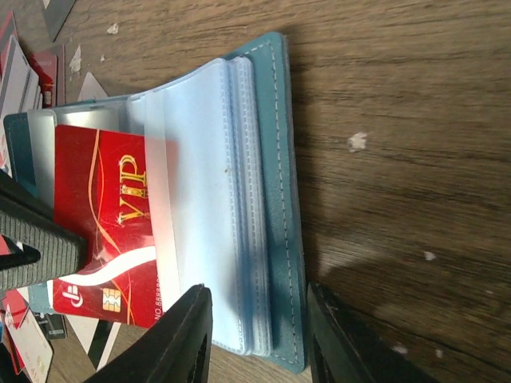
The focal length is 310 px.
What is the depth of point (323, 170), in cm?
9.4
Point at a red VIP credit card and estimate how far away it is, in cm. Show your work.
Location: (101, 203)
Opposite edges: (107, 320), (110, 132)
Size in pixels = √((110 - 107)² + (320 - 132)²) = 188 px
Actual size ≈ 8.4 cm
Distance from the camera = focal length × actual size / size in pixels = 310 × 8.4 / 188 = 13.9 cm
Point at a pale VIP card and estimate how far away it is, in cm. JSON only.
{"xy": [30, 342], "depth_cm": 25.1}
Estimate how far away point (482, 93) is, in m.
0.070
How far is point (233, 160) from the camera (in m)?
0.097
